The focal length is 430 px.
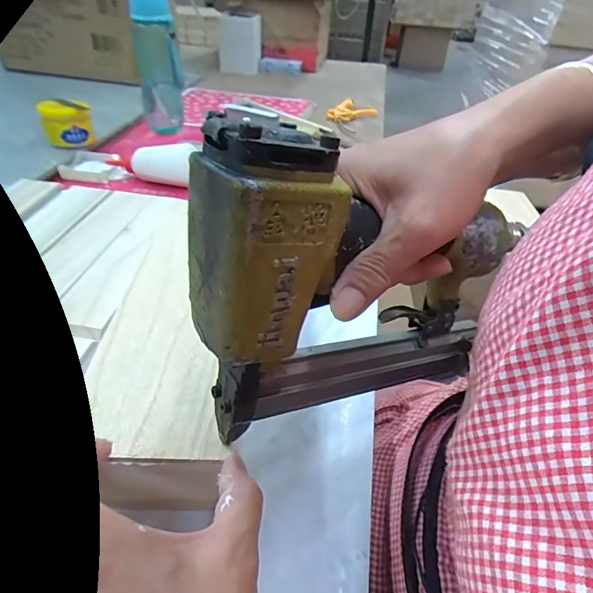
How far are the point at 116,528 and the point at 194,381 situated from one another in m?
0.113

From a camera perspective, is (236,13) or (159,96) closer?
(159,96)

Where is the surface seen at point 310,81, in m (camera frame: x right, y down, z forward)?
(0.045, -0.704, 1.409)

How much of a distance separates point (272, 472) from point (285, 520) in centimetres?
3.2

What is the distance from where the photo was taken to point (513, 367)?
0.138 meters

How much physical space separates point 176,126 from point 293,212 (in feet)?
2.622

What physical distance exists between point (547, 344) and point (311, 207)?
3.81 inches

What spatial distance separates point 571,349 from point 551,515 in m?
0.046

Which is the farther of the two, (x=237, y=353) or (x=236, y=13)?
(x=236, y=13)

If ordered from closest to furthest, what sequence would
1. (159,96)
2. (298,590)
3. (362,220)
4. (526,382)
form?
(526,382)
(362,220)
(298,590)
(159,96)

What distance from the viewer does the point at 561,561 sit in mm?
108

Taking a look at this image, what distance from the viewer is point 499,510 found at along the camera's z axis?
0.426ft

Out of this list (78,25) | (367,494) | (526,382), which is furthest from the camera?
(78,25)

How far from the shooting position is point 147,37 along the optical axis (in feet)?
2.573

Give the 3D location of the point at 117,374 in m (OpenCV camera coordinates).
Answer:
(-0.119, 0.052, 0.286)

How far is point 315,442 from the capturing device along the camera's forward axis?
0.319 meters

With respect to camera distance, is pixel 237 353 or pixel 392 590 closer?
pixel 237 353

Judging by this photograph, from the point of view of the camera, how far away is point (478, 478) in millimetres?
144

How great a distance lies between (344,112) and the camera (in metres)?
1.024

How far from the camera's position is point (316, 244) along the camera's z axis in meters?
0.184

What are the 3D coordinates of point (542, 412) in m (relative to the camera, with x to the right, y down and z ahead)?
(0.072, 0.034, 0.126)

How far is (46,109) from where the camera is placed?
0.708 meters
